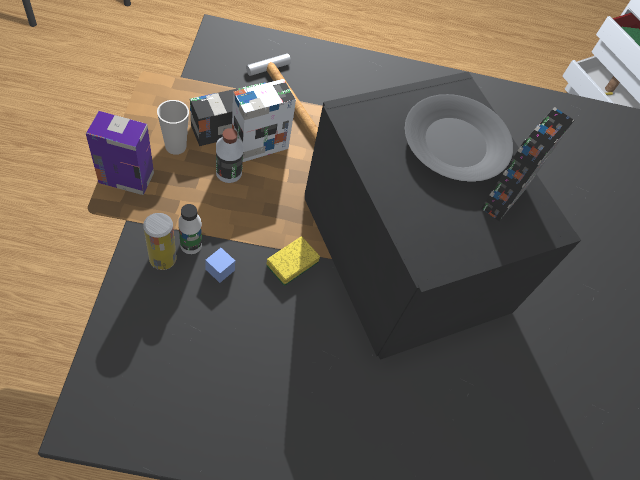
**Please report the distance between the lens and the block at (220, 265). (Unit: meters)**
Around 1.26 m.

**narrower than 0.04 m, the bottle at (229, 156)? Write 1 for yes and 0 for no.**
0

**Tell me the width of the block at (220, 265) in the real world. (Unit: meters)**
Around 0.05 m.

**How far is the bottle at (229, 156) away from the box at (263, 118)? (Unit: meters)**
Around 0.11 m.

